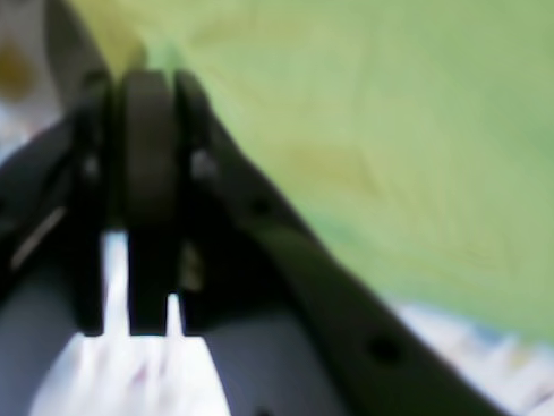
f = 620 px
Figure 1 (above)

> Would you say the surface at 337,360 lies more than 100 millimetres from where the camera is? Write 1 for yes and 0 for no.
0
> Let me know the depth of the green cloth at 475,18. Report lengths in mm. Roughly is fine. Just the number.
195
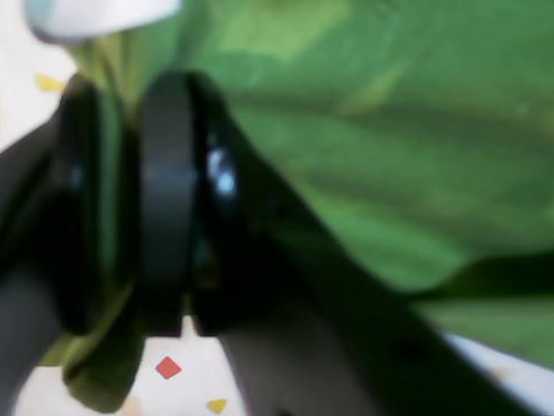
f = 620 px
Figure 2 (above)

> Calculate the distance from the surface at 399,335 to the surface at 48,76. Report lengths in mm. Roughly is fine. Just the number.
103
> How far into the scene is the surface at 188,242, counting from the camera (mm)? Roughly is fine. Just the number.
95
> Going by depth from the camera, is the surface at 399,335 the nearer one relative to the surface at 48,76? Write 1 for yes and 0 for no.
1
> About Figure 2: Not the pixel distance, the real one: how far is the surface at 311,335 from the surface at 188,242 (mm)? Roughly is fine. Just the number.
28
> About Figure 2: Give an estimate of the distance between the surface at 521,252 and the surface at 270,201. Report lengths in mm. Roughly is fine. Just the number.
89
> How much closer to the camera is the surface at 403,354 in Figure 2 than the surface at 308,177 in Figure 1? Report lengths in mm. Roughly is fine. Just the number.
107
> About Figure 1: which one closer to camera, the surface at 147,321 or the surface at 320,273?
surface at 320,273
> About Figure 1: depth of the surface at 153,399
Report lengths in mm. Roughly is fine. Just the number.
177
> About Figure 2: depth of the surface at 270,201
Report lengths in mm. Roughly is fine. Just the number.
90
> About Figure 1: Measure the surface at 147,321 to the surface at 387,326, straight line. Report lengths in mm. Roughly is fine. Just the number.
46
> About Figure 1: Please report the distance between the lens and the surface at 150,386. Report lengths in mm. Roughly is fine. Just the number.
176
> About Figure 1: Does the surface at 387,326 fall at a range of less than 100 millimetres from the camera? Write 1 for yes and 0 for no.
1
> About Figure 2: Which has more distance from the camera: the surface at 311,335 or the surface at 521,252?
surface at 521,252
